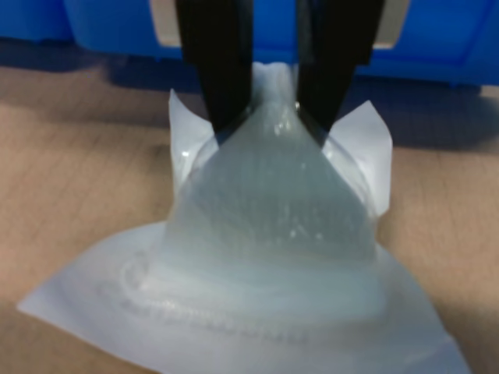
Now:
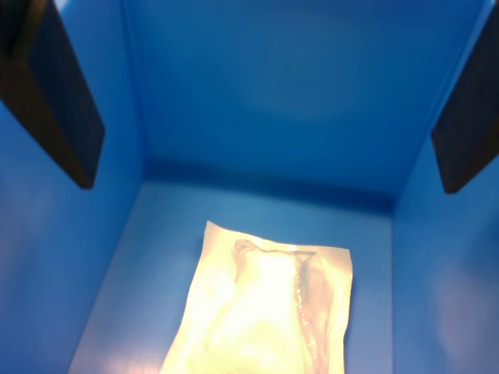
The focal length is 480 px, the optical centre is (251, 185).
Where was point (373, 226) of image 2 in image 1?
out of view
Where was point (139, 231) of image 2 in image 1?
out of view
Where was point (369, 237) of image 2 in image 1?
out of view
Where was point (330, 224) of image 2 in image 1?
out of view
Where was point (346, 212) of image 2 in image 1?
out of view
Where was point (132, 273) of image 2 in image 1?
out of view
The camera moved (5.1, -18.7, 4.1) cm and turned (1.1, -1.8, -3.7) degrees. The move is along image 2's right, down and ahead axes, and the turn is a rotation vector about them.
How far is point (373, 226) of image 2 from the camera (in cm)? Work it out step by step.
Same point in image 1: out of view, so can't triangulate
Depth by eye ~ 24.8 cm
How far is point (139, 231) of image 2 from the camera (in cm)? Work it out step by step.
Same point in image 1: out of view, so can't triangulate
Depth by eye ~ 23.7 cm
